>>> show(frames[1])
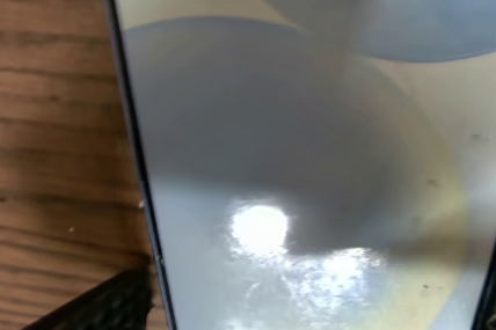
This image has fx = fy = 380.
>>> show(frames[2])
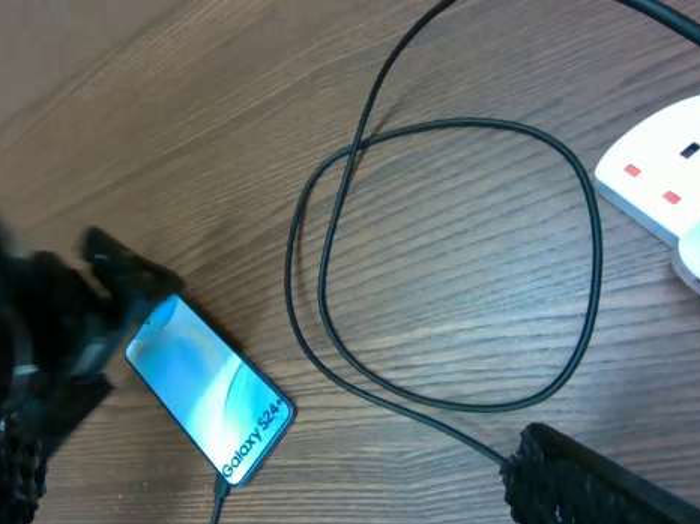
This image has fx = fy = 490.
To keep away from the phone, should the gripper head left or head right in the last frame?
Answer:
right
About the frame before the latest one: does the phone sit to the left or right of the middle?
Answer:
right
